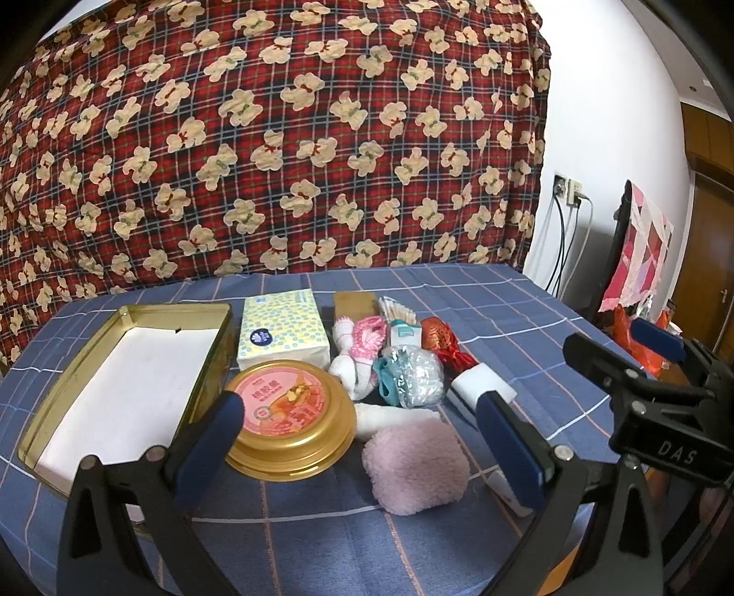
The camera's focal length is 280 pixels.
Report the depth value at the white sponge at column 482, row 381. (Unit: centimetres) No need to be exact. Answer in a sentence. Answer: The distance between the lens and the white sponge at column 482, row 381 is 26 centimetres.
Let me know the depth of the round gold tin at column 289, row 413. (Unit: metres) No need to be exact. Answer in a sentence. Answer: The distance from the camera to the round gold tin at column 289, row 413 is 0.19 metres.
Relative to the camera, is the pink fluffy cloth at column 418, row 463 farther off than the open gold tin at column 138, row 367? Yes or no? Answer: No.
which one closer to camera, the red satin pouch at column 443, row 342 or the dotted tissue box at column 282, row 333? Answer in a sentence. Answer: Of the red satin pouch at column 443, row 342 and the dotted tissue box at column 282, row 333, nearest the camera position is the dotted tissue box.
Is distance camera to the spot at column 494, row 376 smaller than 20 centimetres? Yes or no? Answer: No.
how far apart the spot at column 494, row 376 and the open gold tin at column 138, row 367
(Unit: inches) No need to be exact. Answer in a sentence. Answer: The segment joining the spot at column 494, row 376 and the open gold tin at column 138, row 367 has a length of 17 inches.
